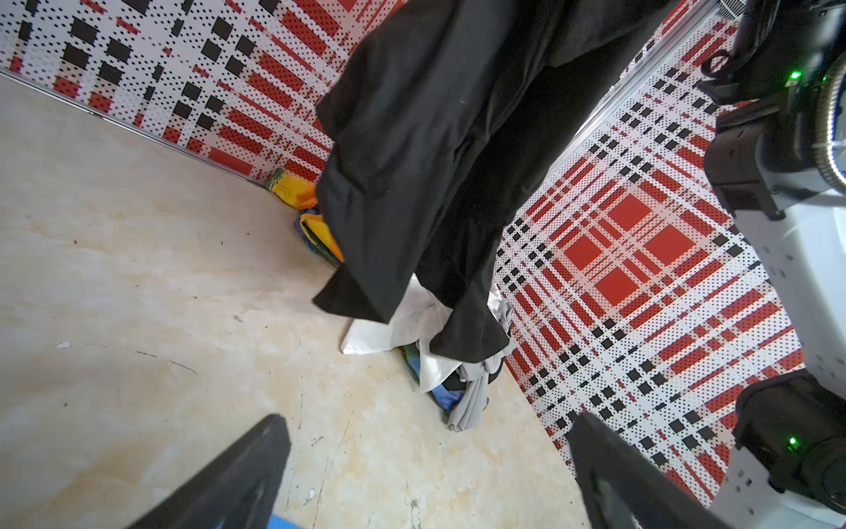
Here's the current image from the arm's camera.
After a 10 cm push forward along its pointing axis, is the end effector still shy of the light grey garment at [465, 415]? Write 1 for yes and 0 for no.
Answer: 1
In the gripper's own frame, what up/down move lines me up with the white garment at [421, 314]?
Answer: down: 19.5 cm
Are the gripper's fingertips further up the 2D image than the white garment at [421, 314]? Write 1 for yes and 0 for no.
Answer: 0
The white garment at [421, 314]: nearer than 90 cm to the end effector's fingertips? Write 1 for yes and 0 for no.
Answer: 1
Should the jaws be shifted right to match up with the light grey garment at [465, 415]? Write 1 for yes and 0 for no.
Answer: 1
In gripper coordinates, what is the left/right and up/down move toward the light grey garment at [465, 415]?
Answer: right: 6.1 cm / down: 31.6 cm
